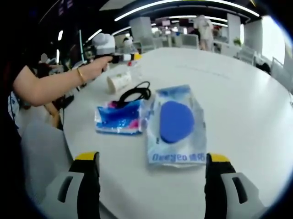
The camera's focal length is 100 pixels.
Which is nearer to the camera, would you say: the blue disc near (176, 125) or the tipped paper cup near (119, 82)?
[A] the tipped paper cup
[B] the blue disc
B
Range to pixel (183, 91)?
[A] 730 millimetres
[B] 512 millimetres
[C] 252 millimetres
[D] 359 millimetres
C
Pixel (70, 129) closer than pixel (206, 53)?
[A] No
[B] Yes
B
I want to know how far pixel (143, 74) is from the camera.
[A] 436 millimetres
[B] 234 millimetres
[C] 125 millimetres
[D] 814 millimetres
A
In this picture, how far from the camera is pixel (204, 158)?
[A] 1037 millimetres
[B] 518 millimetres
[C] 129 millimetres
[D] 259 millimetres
C
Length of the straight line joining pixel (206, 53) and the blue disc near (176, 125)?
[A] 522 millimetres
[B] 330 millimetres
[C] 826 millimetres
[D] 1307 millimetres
C
